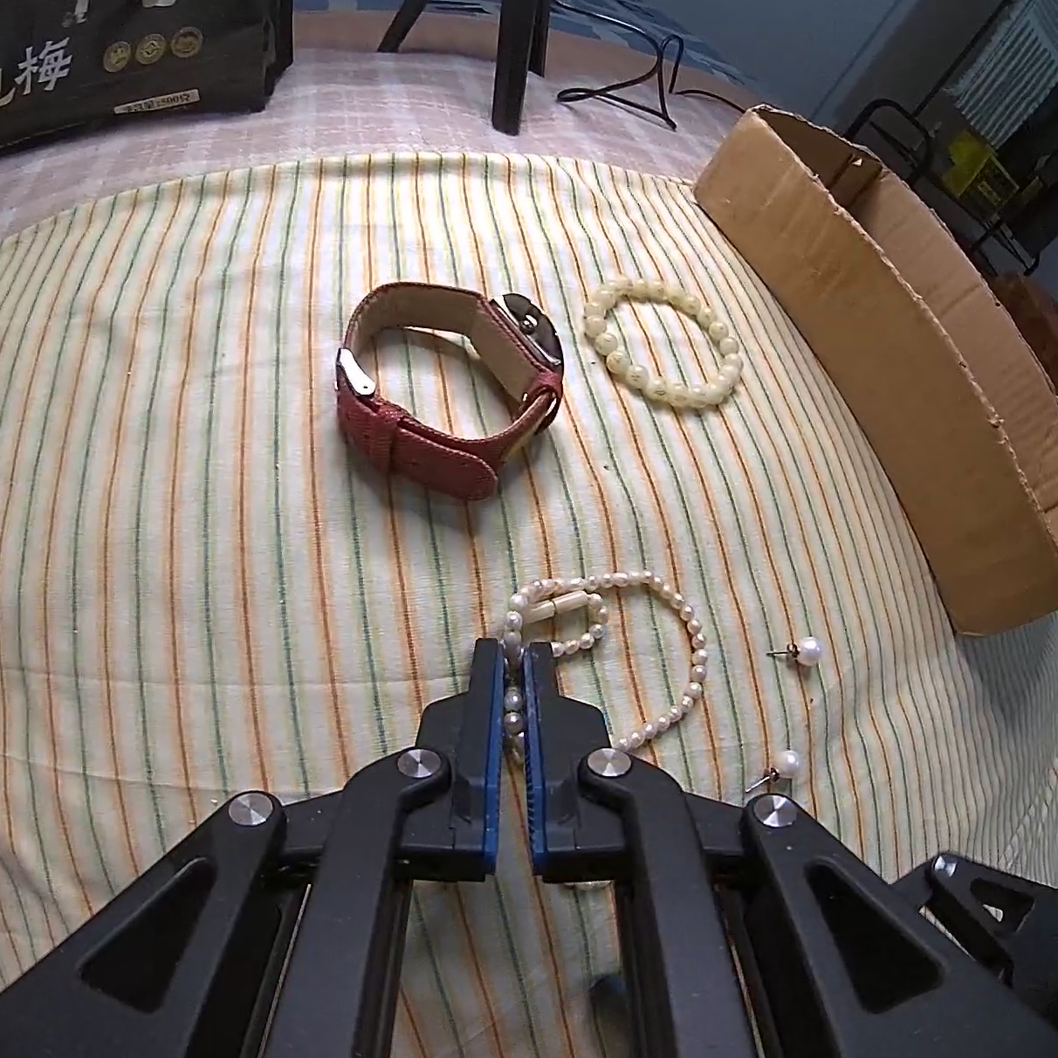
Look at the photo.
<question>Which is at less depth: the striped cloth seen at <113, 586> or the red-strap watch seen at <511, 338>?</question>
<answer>the striped cloth</answer>
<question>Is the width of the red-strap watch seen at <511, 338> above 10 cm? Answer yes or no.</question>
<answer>no</answer>
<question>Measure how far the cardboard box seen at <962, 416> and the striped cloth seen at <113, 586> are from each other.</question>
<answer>26.7 cm</answer>
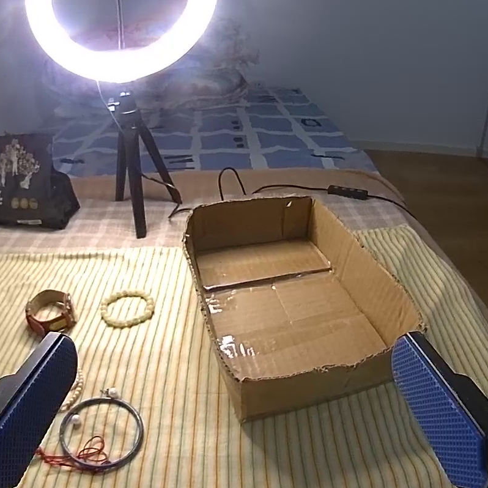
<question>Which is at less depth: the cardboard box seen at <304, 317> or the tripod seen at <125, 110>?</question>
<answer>the cardboard box</answer>
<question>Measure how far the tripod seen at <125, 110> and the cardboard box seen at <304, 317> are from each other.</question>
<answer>36.3 cm</answer>
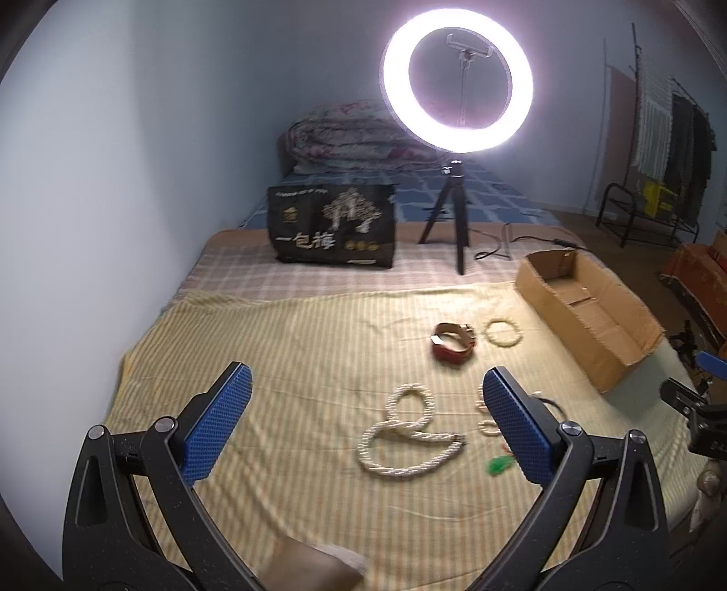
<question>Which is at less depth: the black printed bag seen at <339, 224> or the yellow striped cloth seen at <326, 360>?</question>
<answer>the yellow striped cloth</answer>
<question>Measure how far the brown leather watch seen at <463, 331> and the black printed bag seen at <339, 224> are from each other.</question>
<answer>27.1 cm</answer>
